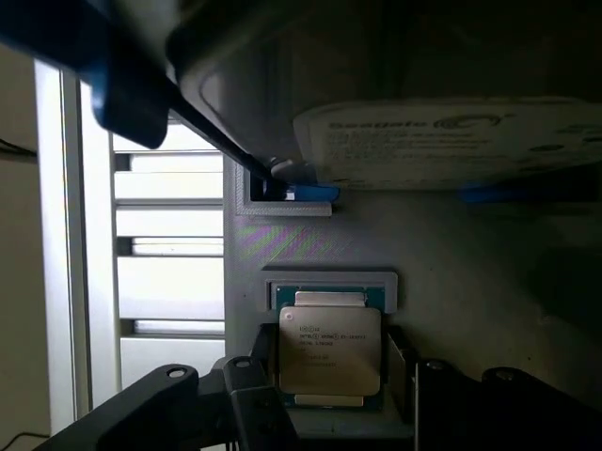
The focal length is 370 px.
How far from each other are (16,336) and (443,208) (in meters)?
1.306

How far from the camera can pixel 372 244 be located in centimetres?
15.9

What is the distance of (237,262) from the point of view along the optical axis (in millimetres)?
162

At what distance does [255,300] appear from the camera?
162mm

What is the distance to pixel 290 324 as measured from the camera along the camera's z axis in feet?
0.486

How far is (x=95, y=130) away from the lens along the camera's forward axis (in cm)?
17.1

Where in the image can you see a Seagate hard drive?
(451, 141)

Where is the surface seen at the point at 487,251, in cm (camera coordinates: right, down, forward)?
(8.0, 0.9, 15.7)

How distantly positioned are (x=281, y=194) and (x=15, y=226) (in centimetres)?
119.5

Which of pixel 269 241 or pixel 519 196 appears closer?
pixel 519 196

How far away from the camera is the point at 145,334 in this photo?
0.583 feet

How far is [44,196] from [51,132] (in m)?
0.030

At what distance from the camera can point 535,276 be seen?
0.511 ft

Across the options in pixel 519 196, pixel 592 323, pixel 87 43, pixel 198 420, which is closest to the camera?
pixel 87 43

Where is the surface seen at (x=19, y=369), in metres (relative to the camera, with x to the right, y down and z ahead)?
(-0.821, 0.409, 1.069)

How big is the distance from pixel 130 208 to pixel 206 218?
0.037 meters

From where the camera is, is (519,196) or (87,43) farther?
(519,196)

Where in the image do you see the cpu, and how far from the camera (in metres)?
[330,350], 0.147 metres

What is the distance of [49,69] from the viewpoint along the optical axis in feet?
0.544
